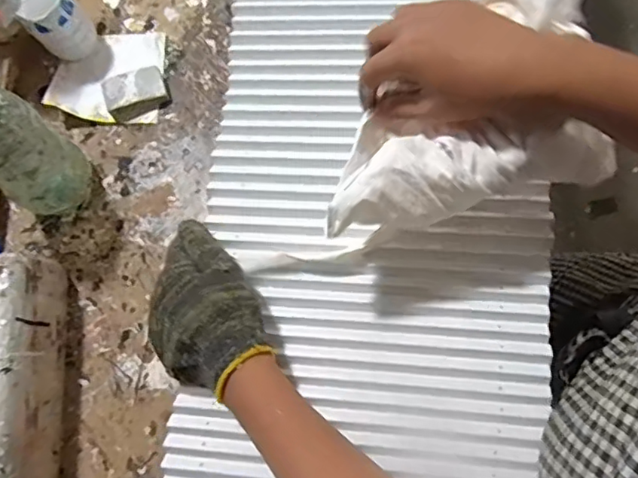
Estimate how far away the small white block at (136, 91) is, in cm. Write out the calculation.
Edge pixels: (105, 104), (166, 85)
Actual size ≈ 7.2 cm
Apparent size = √((166 - 105)² + (104 - 85)²) = 64 px
Focal length ≈ 570 px
Distance from the camera = focal length × actual size / apparent size = 570 × 7.2 / 64 = 64.1 cm
